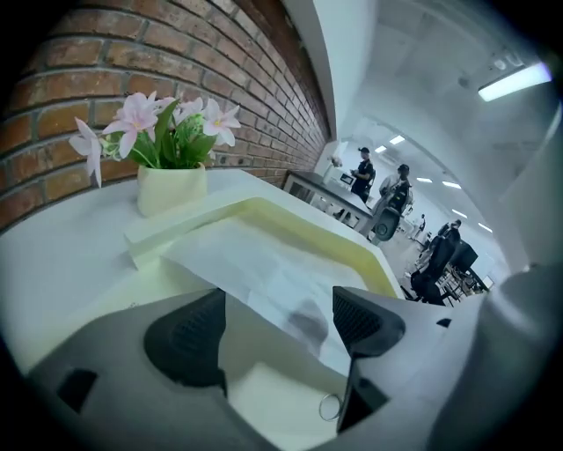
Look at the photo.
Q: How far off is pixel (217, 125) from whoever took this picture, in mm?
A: Roughly 149 mm.
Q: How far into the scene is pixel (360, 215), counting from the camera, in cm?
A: Roughly 101.6 cm.
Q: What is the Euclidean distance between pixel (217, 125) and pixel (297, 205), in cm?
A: Roughly 35.4 cm.
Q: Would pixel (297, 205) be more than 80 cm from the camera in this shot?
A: No.
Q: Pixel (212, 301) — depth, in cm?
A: Roughly 6.7 cm.
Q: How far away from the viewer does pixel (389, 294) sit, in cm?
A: Roughly 14.7 cm.
